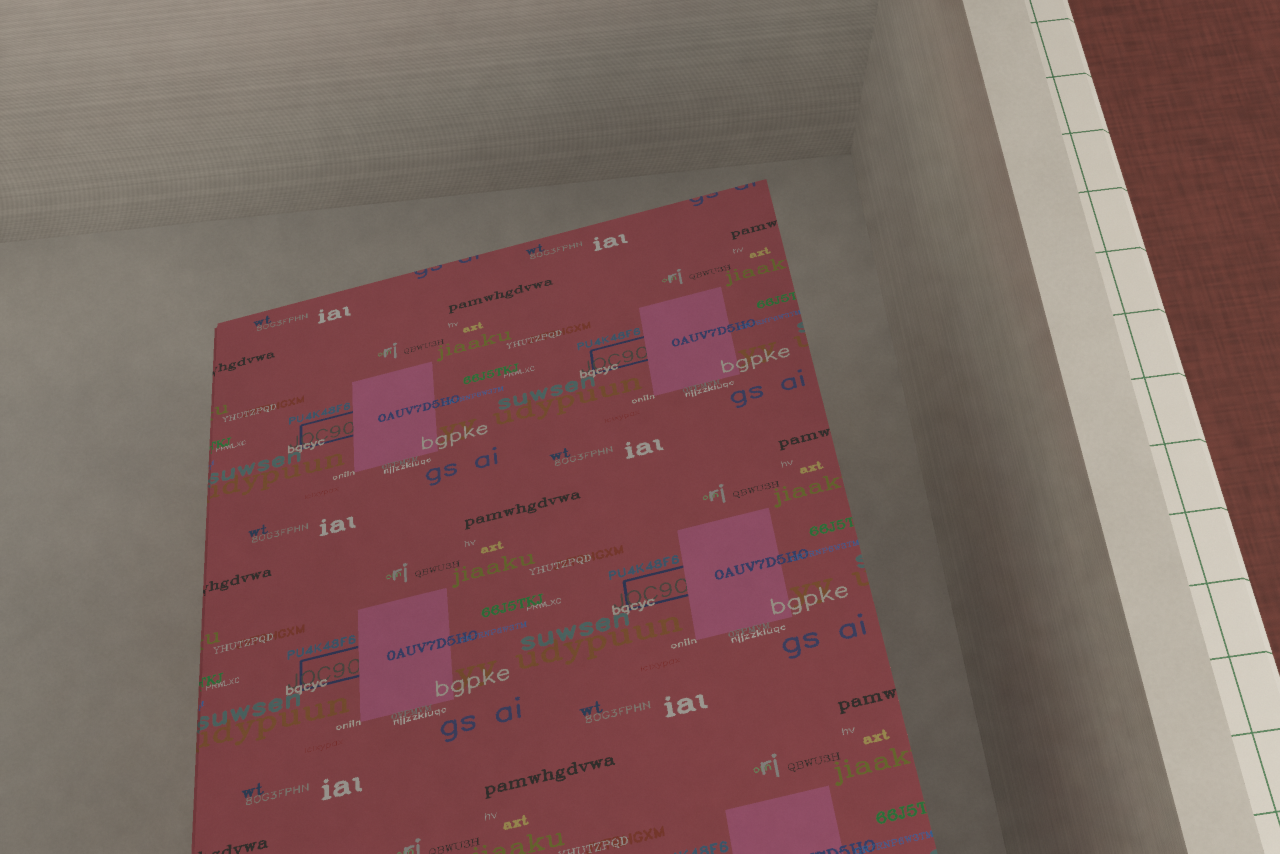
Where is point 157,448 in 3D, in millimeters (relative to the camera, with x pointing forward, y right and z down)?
(473, -111, 5)

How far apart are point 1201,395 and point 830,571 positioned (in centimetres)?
125.6

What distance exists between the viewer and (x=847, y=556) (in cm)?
35.4

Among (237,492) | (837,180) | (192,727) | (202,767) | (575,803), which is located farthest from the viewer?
(837,180)

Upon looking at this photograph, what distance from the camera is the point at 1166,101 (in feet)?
5.484

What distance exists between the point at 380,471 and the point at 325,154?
0.387ft

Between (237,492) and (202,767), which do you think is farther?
(237,492)

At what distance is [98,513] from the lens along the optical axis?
0.466 metres

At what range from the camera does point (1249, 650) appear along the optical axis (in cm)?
45.8

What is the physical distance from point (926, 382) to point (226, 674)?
0.172 metres

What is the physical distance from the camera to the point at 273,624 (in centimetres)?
37.5

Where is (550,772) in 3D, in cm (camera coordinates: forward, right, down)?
(33.8, -1.5, 5.7)

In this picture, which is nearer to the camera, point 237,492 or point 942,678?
point 237,492

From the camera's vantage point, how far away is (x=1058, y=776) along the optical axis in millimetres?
384

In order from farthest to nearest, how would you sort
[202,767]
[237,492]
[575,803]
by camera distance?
[237,492] → [202,767] → [575,803]

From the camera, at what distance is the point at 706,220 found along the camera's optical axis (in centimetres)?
42.2

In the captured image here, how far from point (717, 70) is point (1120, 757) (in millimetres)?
201

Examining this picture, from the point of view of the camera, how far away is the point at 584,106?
482 millimetres

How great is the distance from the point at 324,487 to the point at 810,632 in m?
0.105

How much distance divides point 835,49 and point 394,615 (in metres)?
0.184

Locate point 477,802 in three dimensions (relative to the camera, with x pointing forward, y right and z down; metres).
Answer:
(0.338, -0.027, 0.061)

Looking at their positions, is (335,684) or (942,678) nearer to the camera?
(335,684)

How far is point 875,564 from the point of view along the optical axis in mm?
463
